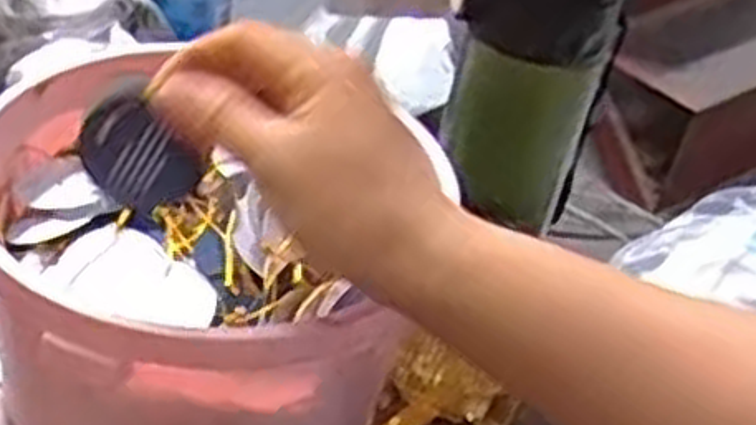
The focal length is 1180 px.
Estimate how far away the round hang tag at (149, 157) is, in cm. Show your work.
Edge pixels: (99, 102), (182, 200)
Actual size ~ 4.9 cm
Size in the image = sqrt((182 - 99)**2 + (200 - 102)**2) = 128 px
Distance = focal length * actual size / size in the image = 1180 * 4.9 / 128 = 45.2 cm
